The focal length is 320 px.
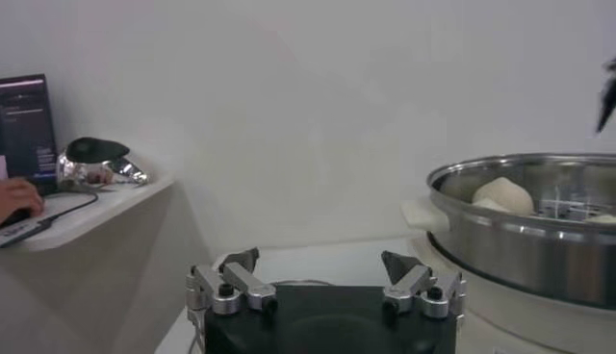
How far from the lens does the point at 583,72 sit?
64.2 cm

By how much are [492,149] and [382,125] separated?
0.248 meters

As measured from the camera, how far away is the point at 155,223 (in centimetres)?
78.0

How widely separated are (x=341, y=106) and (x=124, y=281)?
28.12 inches

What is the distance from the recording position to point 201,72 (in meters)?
0.686

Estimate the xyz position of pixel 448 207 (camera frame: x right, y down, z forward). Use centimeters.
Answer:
(14.8, 3.1, 33.8)

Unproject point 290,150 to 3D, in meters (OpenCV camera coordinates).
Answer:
(-0.044, -0.063, 0.717)

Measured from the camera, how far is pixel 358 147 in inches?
27.83

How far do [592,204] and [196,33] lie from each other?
757 mm

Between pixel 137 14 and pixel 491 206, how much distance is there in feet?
2.495

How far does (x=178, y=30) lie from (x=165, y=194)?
0.371m

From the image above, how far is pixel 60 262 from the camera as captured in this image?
822mm

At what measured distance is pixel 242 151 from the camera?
72.4 cm

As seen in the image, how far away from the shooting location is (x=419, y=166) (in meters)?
0.709

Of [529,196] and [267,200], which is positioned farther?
[267,200]

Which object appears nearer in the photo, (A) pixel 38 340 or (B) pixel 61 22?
(B) pixel 61 22

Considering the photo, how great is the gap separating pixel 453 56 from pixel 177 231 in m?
0.745

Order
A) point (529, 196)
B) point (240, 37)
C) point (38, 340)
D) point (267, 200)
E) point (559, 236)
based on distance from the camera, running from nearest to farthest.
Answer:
1. point (559, 236)
2. point (529, 196)
3. point (240, 37)
4. point (267, 200)
5. point (38, 340)

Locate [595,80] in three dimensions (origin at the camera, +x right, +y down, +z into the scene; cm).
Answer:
(58.6, -20.1, 64.3)

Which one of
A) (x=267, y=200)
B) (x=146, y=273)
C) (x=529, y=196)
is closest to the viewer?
(x=529, y=196)

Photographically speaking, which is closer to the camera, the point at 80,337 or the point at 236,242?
the point at 236,242

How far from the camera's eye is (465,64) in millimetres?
653

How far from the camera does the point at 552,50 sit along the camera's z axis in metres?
0.636
